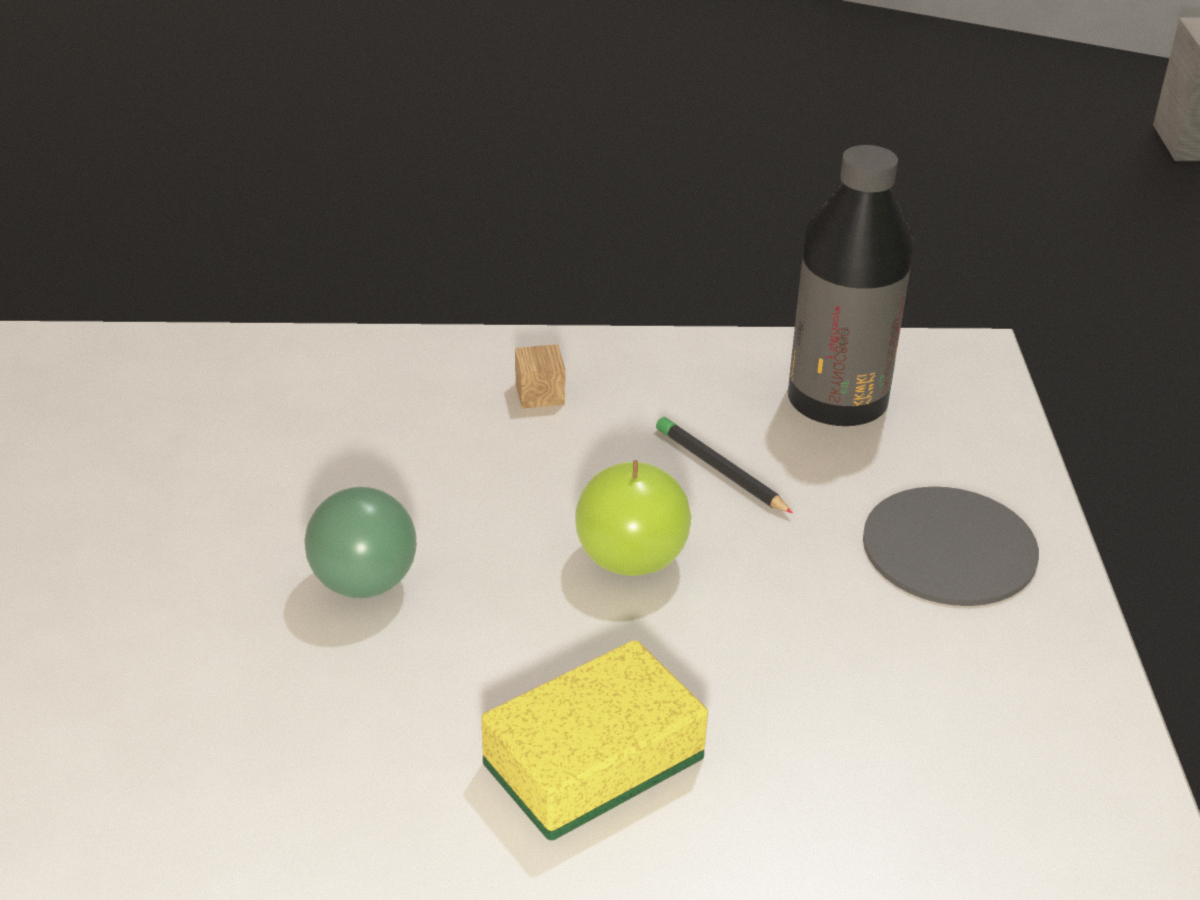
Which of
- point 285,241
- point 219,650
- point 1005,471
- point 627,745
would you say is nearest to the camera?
point 627,745

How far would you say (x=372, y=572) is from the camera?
82.8 cm

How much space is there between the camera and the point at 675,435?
0.965 m

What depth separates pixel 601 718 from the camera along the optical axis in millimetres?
752

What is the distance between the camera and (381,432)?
0.972 m

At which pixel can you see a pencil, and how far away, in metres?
[721, 464], 0.943 metres

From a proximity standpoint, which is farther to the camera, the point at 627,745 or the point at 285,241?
the point at 285,241

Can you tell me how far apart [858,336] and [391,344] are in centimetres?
29.3

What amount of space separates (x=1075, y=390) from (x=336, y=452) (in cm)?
153.4

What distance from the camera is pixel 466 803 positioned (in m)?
0.754

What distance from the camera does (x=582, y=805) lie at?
736 mm

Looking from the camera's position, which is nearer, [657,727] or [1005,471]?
[657,727]

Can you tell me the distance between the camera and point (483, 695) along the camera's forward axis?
2.649ft

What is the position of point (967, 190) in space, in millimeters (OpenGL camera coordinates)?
(595, 420, -2701)

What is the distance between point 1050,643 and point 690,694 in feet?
0.668

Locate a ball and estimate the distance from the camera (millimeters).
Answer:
(360, 542), 823 millimeters

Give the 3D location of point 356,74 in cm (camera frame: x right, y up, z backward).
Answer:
(-43.6, 67.3, -298.9)

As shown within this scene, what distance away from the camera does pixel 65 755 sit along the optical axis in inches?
30.37

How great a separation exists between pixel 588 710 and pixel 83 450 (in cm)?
36.9
